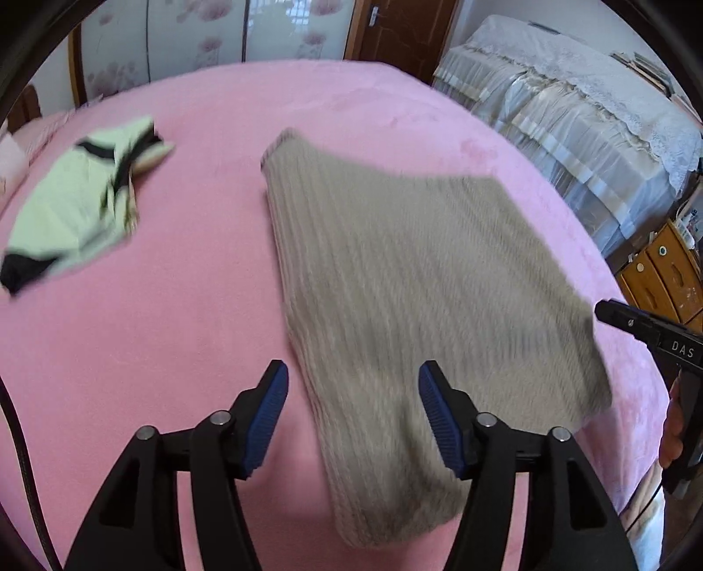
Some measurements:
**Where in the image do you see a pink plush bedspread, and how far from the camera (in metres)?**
154,352, 0.166 m

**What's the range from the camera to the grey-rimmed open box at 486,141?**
This photo doesn't show any grey-rimmed open box.

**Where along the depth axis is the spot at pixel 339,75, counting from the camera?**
approximately 0.700 m

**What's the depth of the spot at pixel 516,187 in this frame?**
approximately 0.395 m

